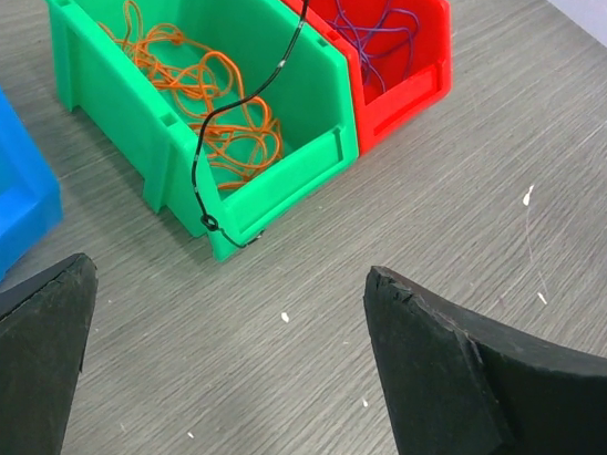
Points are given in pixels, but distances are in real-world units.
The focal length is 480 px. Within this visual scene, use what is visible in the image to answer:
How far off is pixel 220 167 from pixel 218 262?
0.063 meters

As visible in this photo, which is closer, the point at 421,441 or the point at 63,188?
the point at 421,441

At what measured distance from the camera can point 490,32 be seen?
0.504m

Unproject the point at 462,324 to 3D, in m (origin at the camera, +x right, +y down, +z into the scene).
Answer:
(0.031, 0.019, 0.099)

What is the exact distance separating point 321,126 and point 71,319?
8.54 inches

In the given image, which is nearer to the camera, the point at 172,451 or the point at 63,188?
the point at 172,451

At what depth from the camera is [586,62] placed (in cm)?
53.4

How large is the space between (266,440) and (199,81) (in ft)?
0.759

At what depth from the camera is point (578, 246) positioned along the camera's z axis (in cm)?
38.6

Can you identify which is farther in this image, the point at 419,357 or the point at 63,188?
the point at 63,188

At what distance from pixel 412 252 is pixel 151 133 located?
188 millimetres

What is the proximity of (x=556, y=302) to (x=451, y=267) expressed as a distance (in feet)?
0.260

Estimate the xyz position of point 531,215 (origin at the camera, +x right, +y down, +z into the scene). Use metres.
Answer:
(0.170, -0.009, 0.385)

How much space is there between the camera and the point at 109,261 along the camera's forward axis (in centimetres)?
25.0

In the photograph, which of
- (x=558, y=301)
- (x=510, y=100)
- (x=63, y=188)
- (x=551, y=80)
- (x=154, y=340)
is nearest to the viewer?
(x=154, y=340)

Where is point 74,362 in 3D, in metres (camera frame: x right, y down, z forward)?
(-0.062, 0.037, 0.122)

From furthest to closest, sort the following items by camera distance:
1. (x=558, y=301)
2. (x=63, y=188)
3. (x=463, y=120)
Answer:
1. (x=463, y=120)
2. (x=558, y=301)
3. (x=63, y=188)

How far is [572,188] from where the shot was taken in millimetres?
418

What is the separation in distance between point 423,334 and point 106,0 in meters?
0.275

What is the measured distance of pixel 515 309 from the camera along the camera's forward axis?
1.093ft

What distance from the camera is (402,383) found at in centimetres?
12.0

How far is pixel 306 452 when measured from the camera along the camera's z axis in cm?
24.0

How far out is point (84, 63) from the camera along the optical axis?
248 millimetres
